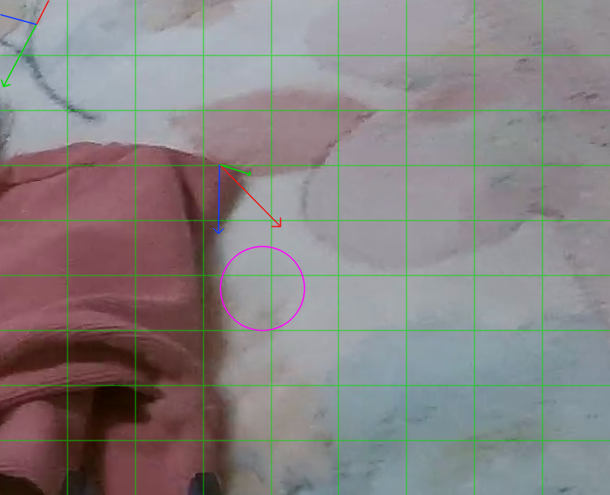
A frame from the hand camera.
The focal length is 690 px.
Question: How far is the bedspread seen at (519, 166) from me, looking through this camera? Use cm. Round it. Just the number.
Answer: 26

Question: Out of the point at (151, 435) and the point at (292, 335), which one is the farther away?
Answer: point at (292, 335)

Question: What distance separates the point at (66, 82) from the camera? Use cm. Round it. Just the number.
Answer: 35

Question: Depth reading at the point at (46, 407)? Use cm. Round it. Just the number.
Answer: 18

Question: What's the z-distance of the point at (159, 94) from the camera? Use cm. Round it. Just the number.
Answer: 33

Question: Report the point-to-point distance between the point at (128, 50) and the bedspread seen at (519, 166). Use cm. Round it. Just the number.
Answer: 21

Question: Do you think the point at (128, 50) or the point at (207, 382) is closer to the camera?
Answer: point at (207, 382)

